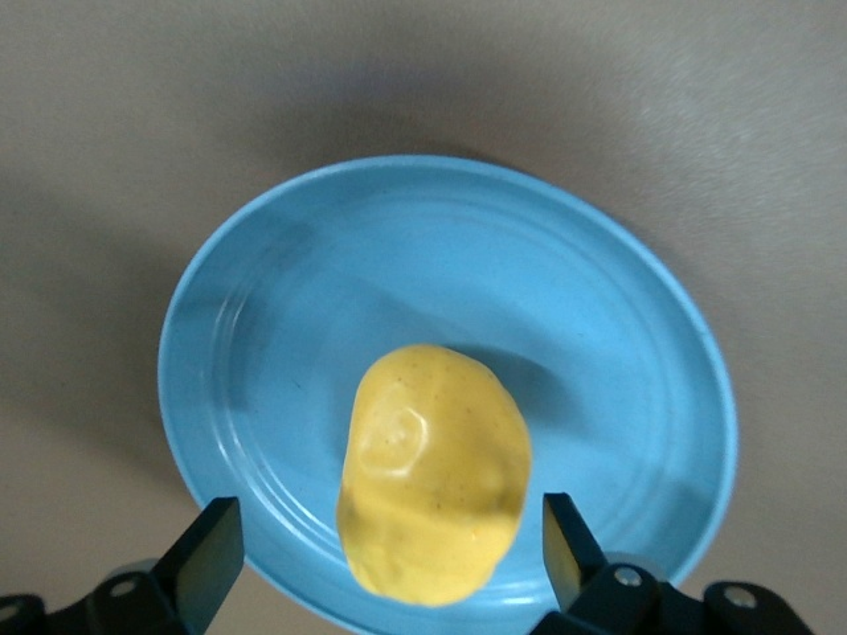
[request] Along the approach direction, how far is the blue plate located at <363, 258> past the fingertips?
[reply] roughly 0.7 inches
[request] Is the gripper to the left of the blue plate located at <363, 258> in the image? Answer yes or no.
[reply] no
